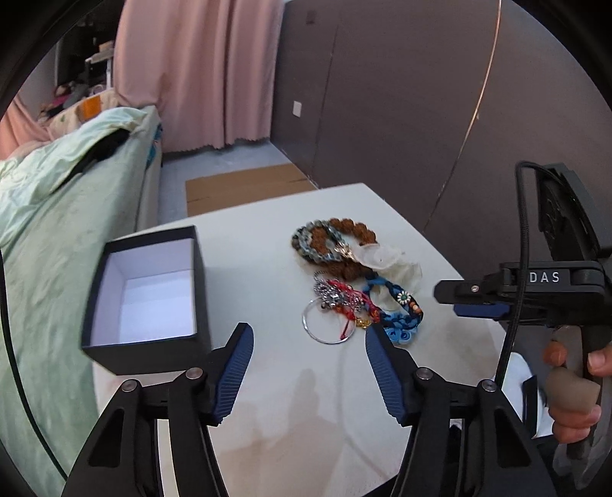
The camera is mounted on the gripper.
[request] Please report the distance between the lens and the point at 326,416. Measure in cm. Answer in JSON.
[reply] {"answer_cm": 15.8}
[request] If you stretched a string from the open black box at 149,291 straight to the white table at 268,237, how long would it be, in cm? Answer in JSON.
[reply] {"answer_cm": 15.4}
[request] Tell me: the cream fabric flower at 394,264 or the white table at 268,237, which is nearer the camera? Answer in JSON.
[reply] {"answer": "cream fabric flower"}
